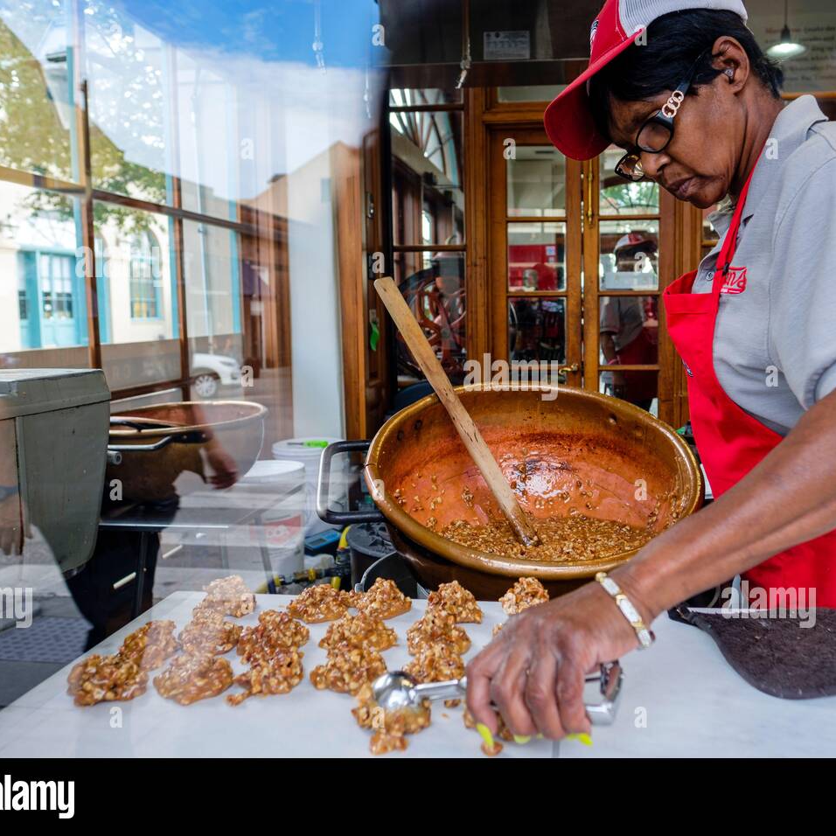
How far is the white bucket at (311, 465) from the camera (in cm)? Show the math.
Endpoints: (308, 438), (308, 521)
Physical size ≈ 33.5 cm
Apparent size = 521 − 438 = 83 px
Focal length ≈ 750 px
Depth = focal length × physical size ÷ apparent size = 750 × 33.5 ÷ 83 = 302.7 cm
